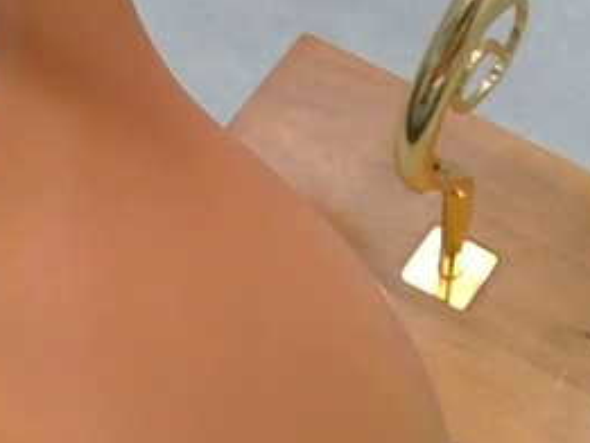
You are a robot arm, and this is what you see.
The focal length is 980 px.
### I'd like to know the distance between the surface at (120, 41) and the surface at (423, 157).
about 17.5 centimeters

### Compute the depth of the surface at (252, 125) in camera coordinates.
about 39.8 centimeters

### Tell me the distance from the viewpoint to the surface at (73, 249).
about 7.5 centimeters

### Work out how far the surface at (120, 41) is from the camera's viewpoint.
about 7.7 centimeters

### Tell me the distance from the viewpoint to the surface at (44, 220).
about 7.6 centimeters

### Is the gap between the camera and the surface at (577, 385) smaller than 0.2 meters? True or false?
false

